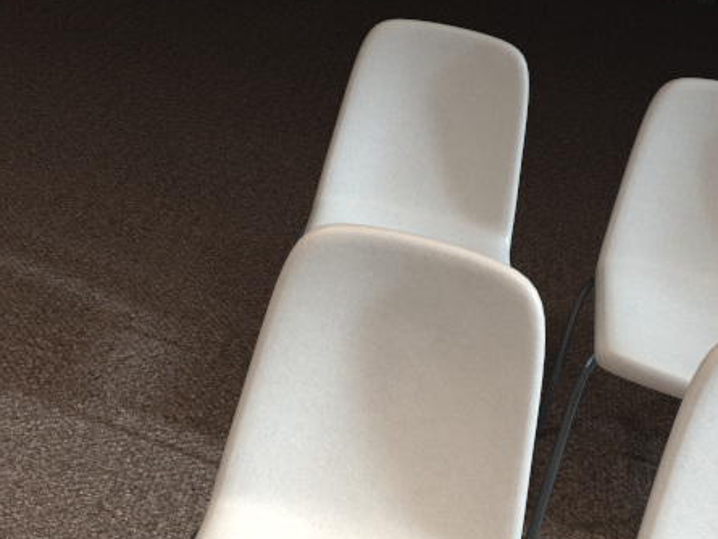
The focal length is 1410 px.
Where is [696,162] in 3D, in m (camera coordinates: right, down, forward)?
(0.73, -0.24, 3.20)

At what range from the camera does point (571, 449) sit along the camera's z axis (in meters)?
3.45

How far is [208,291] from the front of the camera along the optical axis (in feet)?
12.3

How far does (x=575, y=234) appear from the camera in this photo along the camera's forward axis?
15.1 feet

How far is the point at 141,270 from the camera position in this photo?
148 inches

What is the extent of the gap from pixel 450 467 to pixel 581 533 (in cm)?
110

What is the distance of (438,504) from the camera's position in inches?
84.3

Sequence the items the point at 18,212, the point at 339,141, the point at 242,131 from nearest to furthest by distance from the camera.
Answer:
the point at 339,141 < the point at 18,212 < the point at 242,131

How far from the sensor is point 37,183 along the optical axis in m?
4.11

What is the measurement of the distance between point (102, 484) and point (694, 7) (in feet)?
19.2

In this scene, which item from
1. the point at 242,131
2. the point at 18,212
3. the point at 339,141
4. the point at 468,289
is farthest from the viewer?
the point at 242,131

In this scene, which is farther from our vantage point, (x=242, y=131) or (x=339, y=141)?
(x=242, y=131)

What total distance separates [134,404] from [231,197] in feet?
4.01

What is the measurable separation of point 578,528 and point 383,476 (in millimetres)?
1121

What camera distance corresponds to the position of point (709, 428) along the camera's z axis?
6.70ft

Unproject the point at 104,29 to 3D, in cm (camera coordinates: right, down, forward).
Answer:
(-101, -93, 553)

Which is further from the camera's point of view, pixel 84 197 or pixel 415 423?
pixel 84 197

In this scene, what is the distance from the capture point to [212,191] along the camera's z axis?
432 cm

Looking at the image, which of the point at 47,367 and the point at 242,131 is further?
the point at 242,131

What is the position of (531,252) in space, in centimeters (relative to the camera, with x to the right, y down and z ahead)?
(51, -6, 441)

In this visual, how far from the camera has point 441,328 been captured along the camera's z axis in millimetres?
2093

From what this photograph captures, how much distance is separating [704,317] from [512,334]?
1186 millimetres

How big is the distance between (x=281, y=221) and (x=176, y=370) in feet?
3.15
